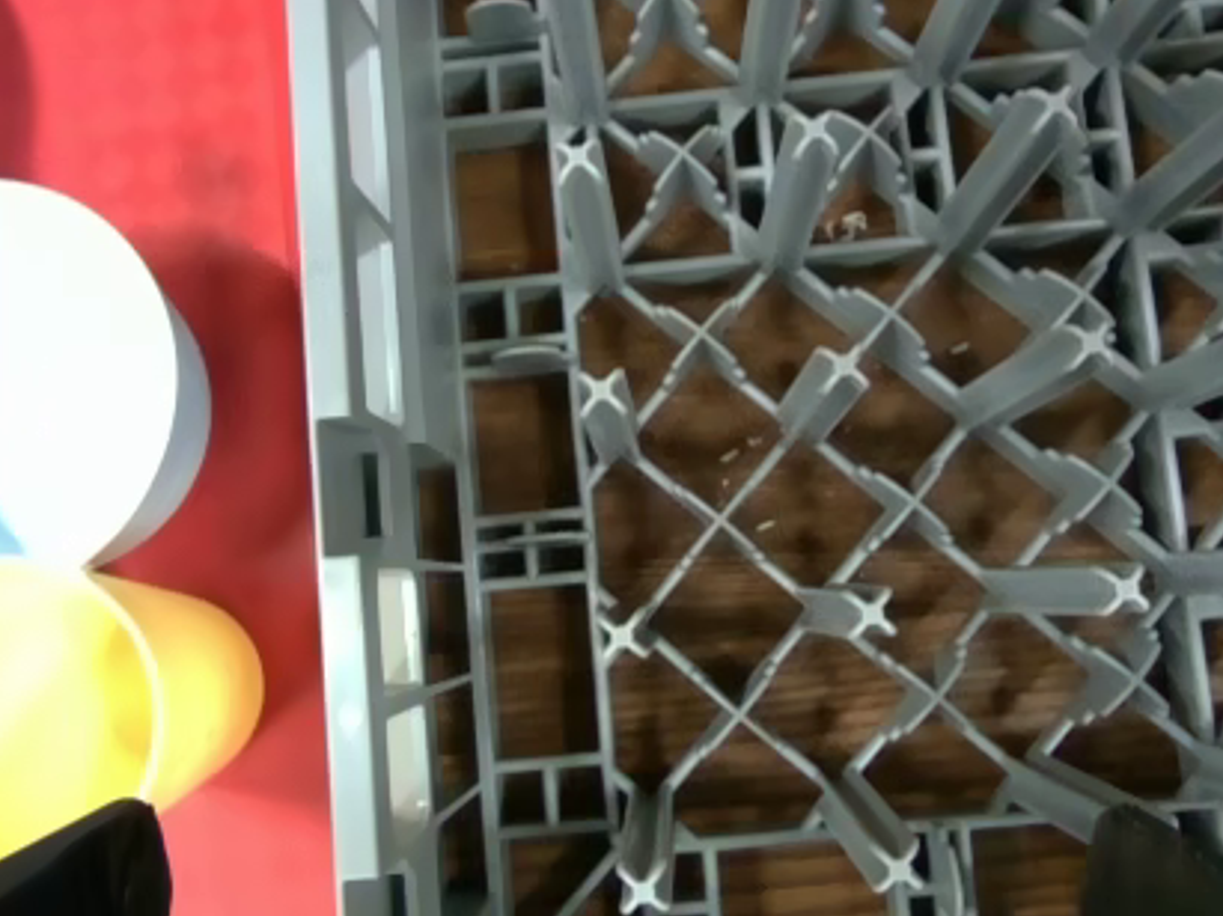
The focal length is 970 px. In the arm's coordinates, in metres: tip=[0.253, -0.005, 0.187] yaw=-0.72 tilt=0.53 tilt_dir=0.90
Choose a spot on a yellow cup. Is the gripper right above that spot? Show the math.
Yellow cup: at (55, 688)
Going straight down, the gripper lands at: (647, 682)
Error right in the picture ≈ -0.175 m
Error up in the picture ≈ -0.003 m
Picture right, in the arm's axes = (cos(yaw), sin(yaw)) = (cos(-0.72), sin(-0.72)) = (0.752, -0.659)
Picture up, in the arm's axes = (-sin(yaw), cos(yaw)) = (0.659, 0.752)
Move = error right × picture right + error up × picture up = -0.175 × (0.752, -0.659) + (-0.003) × (0.659, 0.752) = (-0.134, 0.113) m
Target = tip + move = (0.253, -0.005) + (-0.134, 0.113) = (0.119, 0.108) m
Distance to move = √((-0.134)² + 0.113²) = 0.175 m
Lined up (within 0.02 m)? 0.175 ≥ 0.02, so no
